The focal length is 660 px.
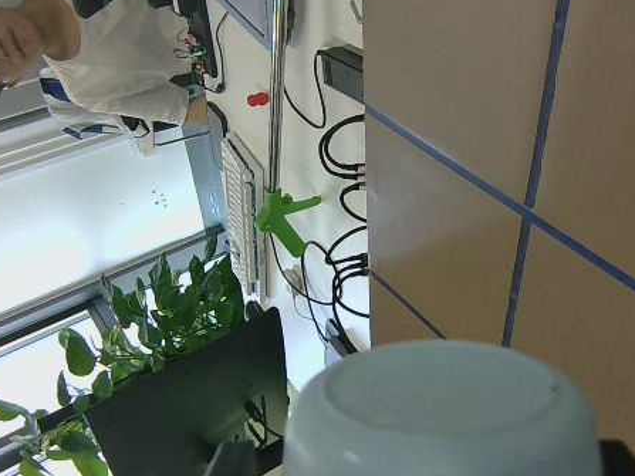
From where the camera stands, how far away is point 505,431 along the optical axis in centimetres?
12.3

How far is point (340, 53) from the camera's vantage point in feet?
2.711

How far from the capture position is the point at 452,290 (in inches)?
27.80

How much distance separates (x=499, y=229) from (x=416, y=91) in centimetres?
15.2

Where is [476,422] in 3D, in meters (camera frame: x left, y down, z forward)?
(-0.031, 0.036, 0.126)

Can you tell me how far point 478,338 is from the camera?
70.0 centimetres

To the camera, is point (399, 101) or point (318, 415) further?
point (399, 101)

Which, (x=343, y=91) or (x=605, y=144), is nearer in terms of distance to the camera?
(x=605, y=144)

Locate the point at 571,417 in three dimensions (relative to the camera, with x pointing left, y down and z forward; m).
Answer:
(-0.051, 0.036, 0.129)

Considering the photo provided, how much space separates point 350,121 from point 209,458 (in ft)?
2.217

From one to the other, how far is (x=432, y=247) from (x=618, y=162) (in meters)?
0.280

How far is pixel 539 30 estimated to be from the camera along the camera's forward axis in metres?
0.463

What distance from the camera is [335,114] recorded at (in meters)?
0.916

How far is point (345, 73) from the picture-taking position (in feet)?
2.645

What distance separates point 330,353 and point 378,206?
54.7cm

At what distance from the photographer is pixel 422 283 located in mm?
756

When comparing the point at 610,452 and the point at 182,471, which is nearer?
the point at 610,452

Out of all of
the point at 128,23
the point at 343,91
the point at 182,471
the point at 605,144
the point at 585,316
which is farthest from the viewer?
the point at 128,23

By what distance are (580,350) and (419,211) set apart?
222mm

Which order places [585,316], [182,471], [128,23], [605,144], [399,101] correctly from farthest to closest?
1. [128,23]
2. [182,471]
3. [399,101]
4. [585,316]
5. [605,144]

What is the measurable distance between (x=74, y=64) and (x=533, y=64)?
4.100 ft

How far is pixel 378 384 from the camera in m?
0.145

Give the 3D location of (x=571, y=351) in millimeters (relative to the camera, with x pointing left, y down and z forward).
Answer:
(-225, 101, 573)
